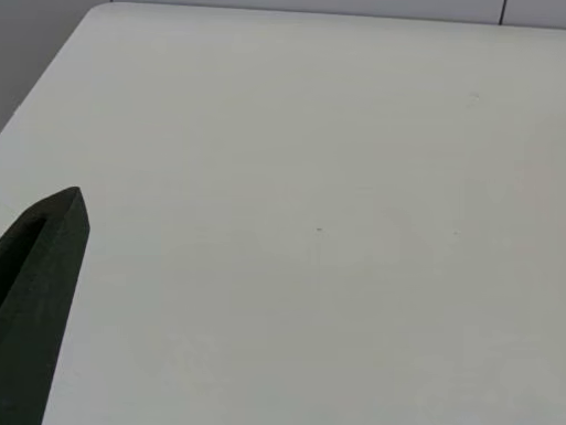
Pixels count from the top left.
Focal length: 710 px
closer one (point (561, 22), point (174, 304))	point (174, 304)
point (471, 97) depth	59.4 cm
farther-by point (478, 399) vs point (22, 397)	26.2 cm
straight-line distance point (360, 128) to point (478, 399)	25.4 cm
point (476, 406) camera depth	34.9 cm
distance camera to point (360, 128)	54.7 cm
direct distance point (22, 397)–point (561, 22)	72.9 cm
